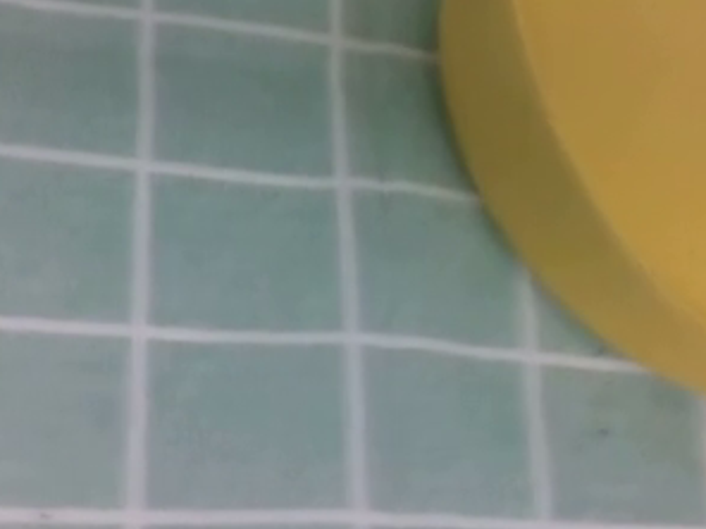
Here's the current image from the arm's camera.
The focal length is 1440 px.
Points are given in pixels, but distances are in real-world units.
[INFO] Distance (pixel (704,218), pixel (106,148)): 16 cm
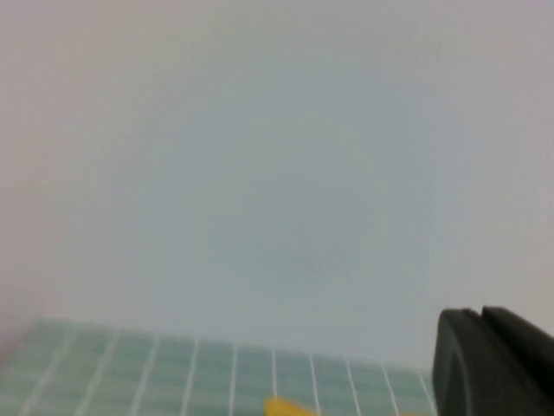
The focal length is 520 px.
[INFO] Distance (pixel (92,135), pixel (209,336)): 26 cm
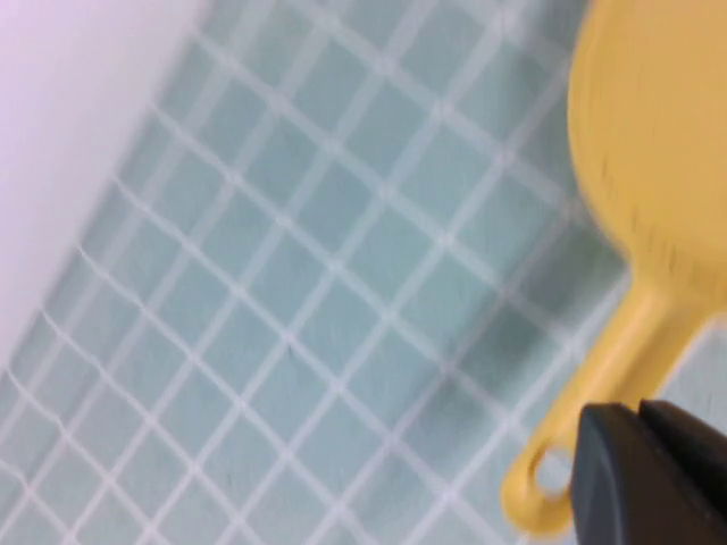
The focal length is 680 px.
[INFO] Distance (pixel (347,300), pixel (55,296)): 22 cm
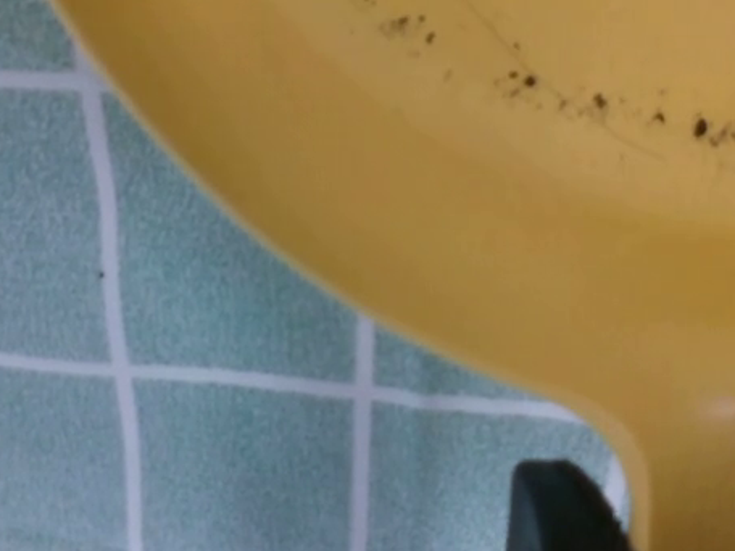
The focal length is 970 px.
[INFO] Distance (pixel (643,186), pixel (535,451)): 6 cm
